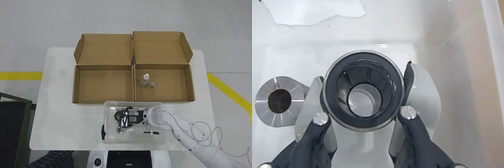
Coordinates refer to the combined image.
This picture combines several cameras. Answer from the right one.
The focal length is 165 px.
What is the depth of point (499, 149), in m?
0.075
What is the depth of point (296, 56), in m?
0.183
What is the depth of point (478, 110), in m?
0.092
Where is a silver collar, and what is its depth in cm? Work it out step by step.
Location: (278, 100)
Endpoints: (268, 126), (289, 77)
Span in the image = sqrt((289 - 268)**2 + (126 - 77)**2) = 53 px
Real span ~ 3.8 cm
Depth = focal length * real span / span in the image = 165 * 3.8 / 53 = 11.8 cm
